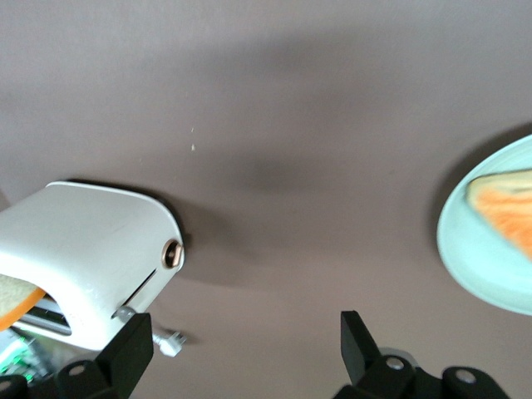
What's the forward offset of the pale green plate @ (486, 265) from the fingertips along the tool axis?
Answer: 0.161m
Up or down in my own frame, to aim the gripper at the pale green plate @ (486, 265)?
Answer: down
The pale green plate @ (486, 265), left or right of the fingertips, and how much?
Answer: right by 0.226m
